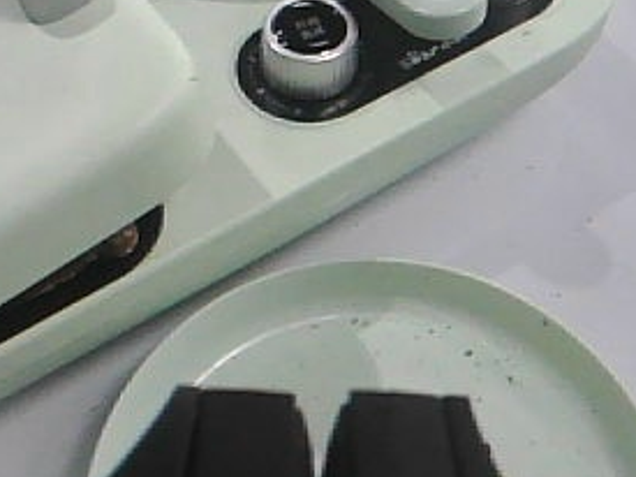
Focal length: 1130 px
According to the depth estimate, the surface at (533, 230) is 44.0 centimetres from the camera.
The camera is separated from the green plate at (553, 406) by 39.3 centimetres.
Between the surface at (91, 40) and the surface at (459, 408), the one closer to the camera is the surface at (459, 408).
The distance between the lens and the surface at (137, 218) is 33.6 centimetres.
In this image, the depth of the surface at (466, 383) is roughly 39.8 centimetres.
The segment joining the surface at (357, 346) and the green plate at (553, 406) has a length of 7.1 centimetres.
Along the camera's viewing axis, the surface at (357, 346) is 40.4 centimetres out.
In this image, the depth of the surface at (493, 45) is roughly 41.3 centimetres.
